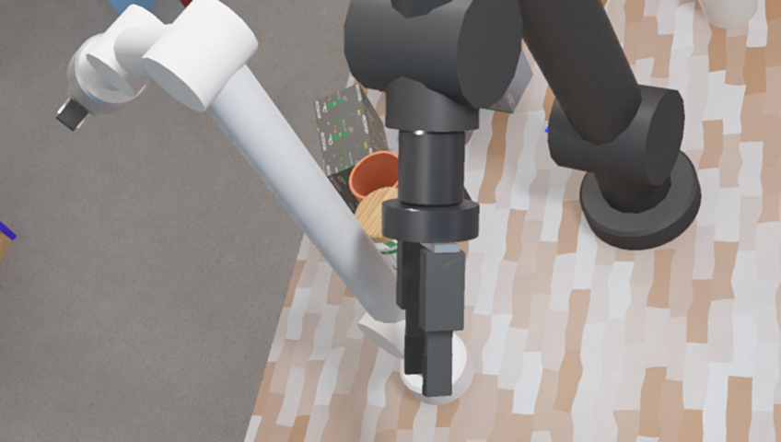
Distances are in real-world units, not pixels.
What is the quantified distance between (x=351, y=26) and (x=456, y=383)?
44.0 centimetres

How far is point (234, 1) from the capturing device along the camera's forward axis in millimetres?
3067

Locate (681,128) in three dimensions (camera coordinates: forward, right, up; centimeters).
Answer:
(111.6, 29.2, 9.3)

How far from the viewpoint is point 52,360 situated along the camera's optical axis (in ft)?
8.39

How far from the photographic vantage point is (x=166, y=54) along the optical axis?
0.77m

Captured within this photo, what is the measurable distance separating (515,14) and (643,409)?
1.424 feet

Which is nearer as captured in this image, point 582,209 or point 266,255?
point 582,209

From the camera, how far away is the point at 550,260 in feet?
3.99

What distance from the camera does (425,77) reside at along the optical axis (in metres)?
0.83

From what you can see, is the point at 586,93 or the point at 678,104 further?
the point at 678,104

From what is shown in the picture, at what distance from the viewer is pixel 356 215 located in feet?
3.95

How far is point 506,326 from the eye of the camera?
3.907 feet

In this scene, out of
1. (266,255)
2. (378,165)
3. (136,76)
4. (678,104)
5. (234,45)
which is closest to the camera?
(234,45)

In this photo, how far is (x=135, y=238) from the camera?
2.68 meters

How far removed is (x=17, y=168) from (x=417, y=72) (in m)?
2.41

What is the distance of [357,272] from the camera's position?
99.1cm

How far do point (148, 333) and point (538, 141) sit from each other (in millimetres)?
1419

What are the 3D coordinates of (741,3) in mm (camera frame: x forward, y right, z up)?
(1269, 401, 249)

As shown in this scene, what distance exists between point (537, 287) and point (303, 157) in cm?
40.8

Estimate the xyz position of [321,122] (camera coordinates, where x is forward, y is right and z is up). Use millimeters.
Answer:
(1356, -84, 120)

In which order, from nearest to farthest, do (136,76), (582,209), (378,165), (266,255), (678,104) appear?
(136,76), (678,104), (582,209), (378,165), (266,255)

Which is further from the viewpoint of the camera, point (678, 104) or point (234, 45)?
point (678, 104)

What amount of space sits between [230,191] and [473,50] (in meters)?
1.88
